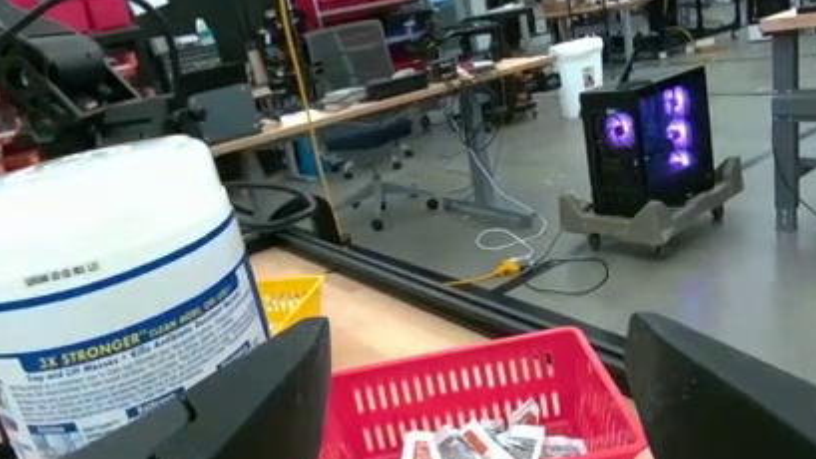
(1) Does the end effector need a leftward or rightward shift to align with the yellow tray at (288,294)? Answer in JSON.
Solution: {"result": "left"}
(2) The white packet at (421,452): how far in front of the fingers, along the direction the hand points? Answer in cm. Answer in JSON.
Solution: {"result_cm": 18.0}
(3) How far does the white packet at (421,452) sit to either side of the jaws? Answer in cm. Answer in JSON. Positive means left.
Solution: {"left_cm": 0.5}
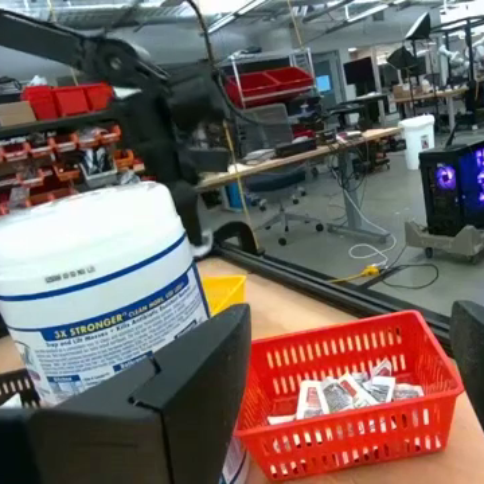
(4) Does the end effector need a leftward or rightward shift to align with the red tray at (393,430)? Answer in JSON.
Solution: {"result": "right"}
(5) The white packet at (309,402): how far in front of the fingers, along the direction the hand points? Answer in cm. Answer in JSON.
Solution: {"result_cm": 17.2}
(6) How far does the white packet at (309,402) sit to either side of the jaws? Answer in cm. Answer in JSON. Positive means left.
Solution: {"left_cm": 0.8}
